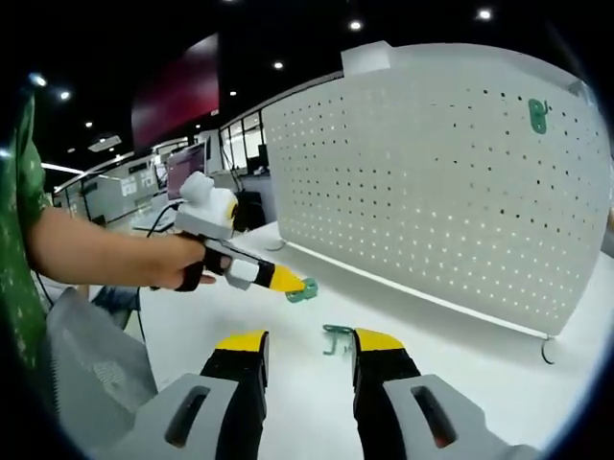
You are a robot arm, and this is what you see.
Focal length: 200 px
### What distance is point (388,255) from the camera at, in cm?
Roughly 33.7 cm.

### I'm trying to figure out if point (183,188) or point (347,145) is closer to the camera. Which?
Point (183,188).

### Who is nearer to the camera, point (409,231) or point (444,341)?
Point (444,341), I think.

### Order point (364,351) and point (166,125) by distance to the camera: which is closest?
That's point (364,351).

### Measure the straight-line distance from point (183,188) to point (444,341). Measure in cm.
~40.4 cm

